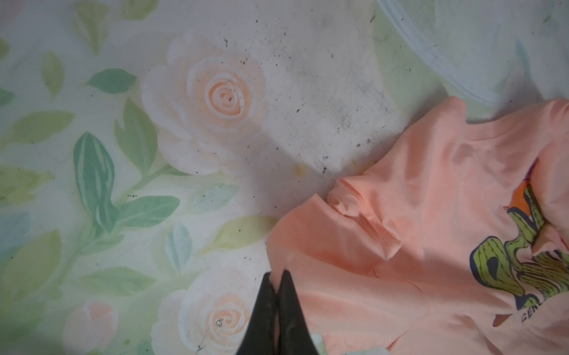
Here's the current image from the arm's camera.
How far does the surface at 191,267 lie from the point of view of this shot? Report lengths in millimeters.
Close to 161 millimeters.
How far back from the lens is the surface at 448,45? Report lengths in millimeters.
Approximately 207 millimeters.
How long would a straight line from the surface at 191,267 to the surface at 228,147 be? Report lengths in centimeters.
9.6 centimeters or so.
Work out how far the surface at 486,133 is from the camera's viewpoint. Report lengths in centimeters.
Around 22.3 centimeters.
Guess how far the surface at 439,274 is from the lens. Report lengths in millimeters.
226 millimeters or so.
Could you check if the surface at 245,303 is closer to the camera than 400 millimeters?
yes
